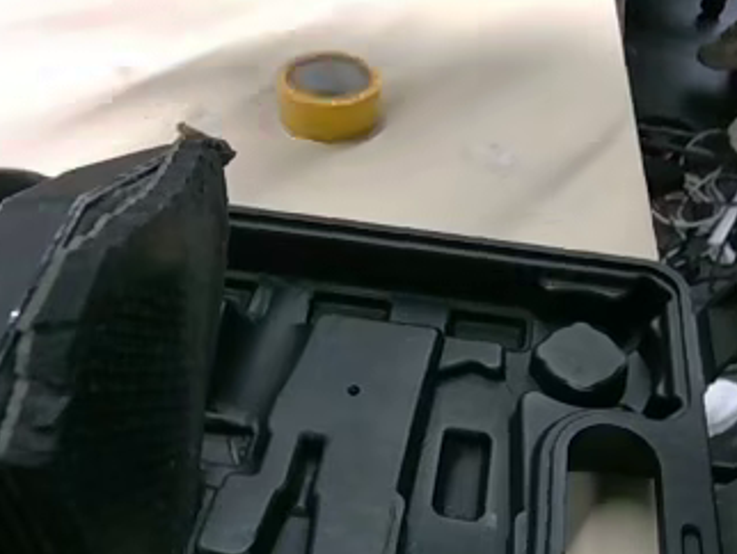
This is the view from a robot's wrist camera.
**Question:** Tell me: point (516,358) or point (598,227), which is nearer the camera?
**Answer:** Point (516,358)

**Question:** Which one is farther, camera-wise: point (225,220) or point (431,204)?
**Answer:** Point (431,204)

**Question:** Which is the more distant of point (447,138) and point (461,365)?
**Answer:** Point (447,138)

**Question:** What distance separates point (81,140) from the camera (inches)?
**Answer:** 16.1 inches

